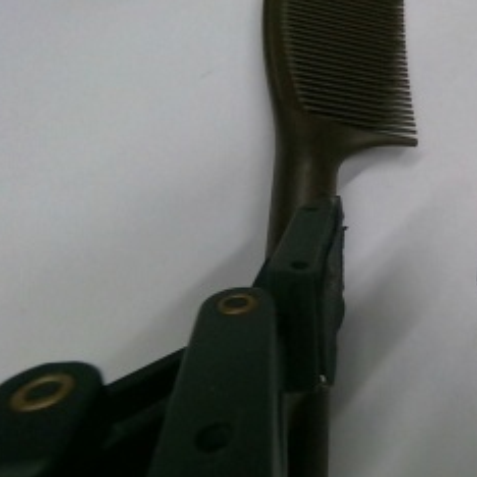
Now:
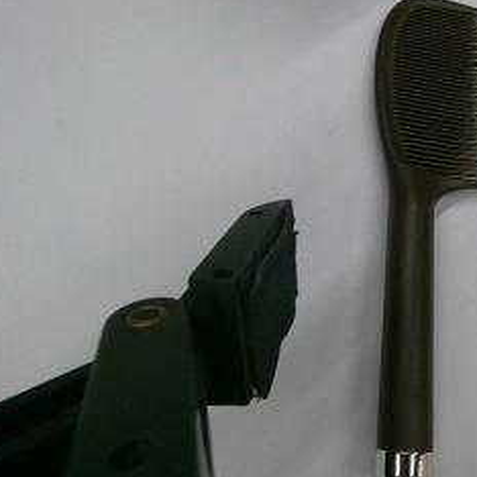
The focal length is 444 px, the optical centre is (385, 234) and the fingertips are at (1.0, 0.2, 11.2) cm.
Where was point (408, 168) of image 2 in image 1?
[303, 116]
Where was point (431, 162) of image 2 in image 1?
[335, 110]
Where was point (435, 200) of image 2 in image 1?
[340, 159]
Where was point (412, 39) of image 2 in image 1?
out of view
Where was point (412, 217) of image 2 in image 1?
[305, 179]
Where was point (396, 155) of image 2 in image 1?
[287, 101]
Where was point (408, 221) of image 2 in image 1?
[300, 184]
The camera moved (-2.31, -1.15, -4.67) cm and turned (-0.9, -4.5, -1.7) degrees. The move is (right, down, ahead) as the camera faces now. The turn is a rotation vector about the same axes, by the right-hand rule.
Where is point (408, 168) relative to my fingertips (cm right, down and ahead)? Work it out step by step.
Match in image 1: (303, 116)
Lens distortion: small
Corrected for the turn = (303, 116) rotated by (0.9, 4.5, 1.7) degrees = (342, 108)
Shift in x = 342 - 408 = -66 px
Pixels from centre = 342 - 385 = -43 px
Depth = (focal length · move right - pixels from centre · move ahead) / shift = (444 · (-2.31) - (-43) · (-4.67)) / (-66) = (-1025.64 - 200.81) / (-66) = -1226.45 / (-66) = 18.6 cm
Right of the camera = (x - centre x) · depth / focal length = (408 - 385) · 18.6 / 444 = 1.0 cm
Down from the camera = (y - centre y) · depth / focal length = (168 - 234) · 18.6 / 444 = -2.8 cm
From the fingertips = (right, down, depth) - fingertips = (1.0, -2.8, 18.6) - (1.0, 0.2, 11.2) = (0.0, -3.0, 7.4) cm
Between the fingers? no
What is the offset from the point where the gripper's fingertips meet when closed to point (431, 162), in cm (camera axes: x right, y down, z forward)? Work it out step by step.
Match in image 1: (335, 110)
Lens distortion: small
Corrected for the turn = (335, 110) rotated by (0.9, 4.5, 1.7) degrees = (374, 102)
Shift in y = 102 - 162 = -60 px
Pixels from centre = 102 - 234 = -132 px
Depth = (focal length · move down - pixels from centre · move ahead) / shift = (444 · (-1.15) - (-132) · (-4.67)) / (-60) = (-510.6 - 616.44) / (-60) = -1127.04 / (-60) = 18.8 cm
Right of the camera = (x - centre x) · depth / focal length = (431 - 385) · 18.8 / 444 = 1.9 cm
Down from the camera = (y - centre y) · depth / focal length = (162 - 234) · 18.8 / 444 = -3.0 cm
From the fingertips = (right, down, depth) - fingertips = (1.9, -3.0, 18.8) - (1.0, 0.2, 11.2) = (0.9, -3.2, 7.6) cm
Between the fingers? no
